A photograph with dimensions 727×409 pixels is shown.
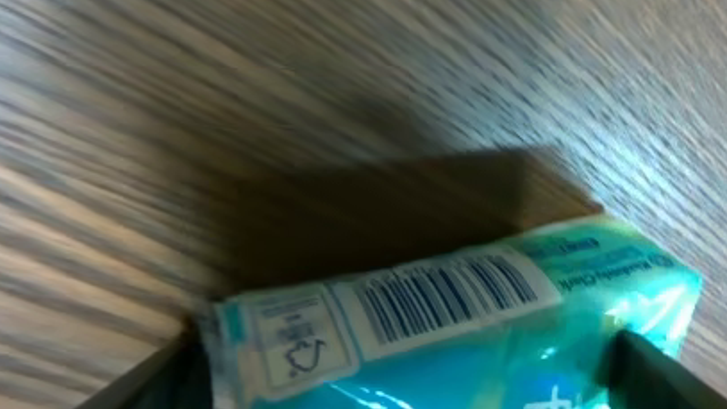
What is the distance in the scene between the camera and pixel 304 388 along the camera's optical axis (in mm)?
80

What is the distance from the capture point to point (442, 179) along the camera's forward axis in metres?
0.097

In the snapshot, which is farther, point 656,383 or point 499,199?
point 499,199

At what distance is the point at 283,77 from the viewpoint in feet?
0.263

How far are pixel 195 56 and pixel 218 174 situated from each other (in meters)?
0.018

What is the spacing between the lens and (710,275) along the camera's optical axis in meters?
0.134

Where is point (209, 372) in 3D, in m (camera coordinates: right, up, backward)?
(-0.025, -0.028, -0.101)

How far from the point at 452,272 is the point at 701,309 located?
0.085 meters

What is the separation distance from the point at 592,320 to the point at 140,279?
0.226 ft

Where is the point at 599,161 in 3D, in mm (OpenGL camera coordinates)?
(44, 8, -104)

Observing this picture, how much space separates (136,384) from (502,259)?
57 millimetres

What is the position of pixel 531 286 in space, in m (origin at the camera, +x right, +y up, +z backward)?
(0.027, -0.013, -0.091)

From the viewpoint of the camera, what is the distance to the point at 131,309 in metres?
0.094

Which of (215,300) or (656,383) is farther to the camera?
(215,300)

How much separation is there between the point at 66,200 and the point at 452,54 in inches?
2.28

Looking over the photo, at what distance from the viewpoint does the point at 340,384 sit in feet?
0.263

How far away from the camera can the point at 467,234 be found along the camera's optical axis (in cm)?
10.5

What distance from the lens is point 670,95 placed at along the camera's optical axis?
0.101m

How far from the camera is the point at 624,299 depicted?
89 mm

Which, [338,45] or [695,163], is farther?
[695,163]
